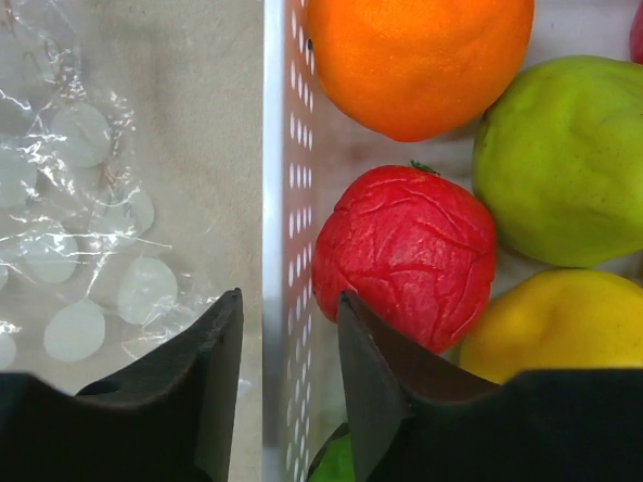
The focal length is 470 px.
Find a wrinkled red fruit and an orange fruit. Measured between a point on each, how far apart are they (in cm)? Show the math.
Wrinkled red fruit: at (403, 251), depth ≈ 14.7 cm
Orange fruit: at (420, 25), depth ≈ 12.9 cm
Gap in the image plane ≈ 6.3 cm
Depth gap = 14.7 - 12.9 = 1.8 cm
Total distance = √(gap in the image plane² + depth gap²) = √(6.3² + 1.8²) = 6.6 cm
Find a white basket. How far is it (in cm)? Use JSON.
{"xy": [320, 150], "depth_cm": 20.1}
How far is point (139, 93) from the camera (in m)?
0.217
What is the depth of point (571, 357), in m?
0.148
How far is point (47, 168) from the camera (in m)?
0.226
